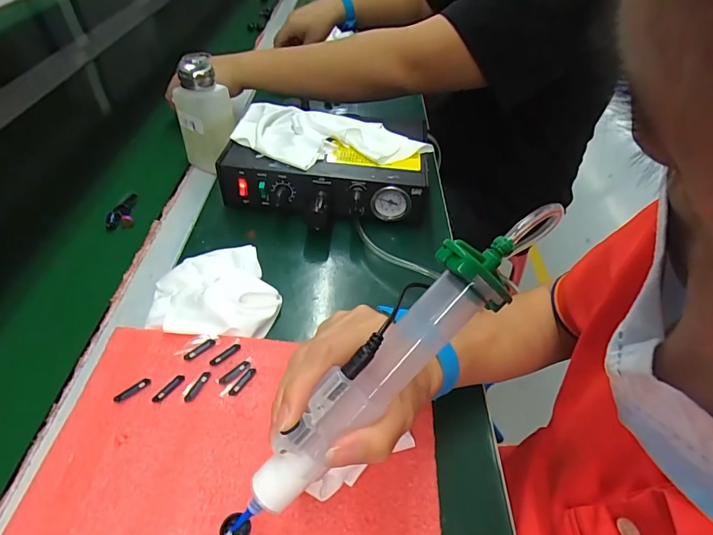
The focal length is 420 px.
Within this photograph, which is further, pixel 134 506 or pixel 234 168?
pixel 234 168

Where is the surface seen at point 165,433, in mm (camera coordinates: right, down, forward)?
(-136, 118, 299)

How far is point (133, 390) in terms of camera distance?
1.049 feet

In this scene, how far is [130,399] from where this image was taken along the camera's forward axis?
1.033 feet

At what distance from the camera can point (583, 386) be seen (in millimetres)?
305

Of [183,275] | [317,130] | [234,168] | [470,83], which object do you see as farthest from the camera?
[470,83]

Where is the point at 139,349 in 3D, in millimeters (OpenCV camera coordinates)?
(-178, 67, 345)

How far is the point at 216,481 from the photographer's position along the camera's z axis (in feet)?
0.918

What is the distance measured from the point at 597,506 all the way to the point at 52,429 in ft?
1.212

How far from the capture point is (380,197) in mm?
468

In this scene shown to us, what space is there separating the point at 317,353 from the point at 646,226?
0.234 meters

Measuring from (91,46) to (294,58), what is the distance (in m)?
1.069

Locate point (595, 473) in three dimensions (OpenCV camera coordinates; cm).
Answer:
(14.7, 12.7, 25.8)

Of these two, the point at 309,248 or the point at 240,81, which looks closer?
the point at 309,248

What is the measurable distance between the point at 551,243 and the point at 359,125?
2.142 ft

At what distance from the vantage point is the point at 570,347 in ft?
1.255

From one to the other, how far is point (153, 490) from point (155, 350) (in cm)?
10.9

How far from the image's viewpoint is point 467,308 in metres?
0.204

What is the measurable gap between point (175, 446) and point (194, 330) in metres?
0.095

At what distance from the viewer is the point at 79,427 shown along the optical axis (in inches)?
11.78

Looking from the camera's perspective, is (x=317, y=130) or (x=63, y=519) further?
(x=317, y=130)

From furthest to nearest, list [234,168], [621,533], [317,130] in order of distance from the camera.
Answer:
1. [317,130]
2. [234,168]
3. [621,533]

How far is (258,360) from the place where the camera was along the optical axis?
344mm
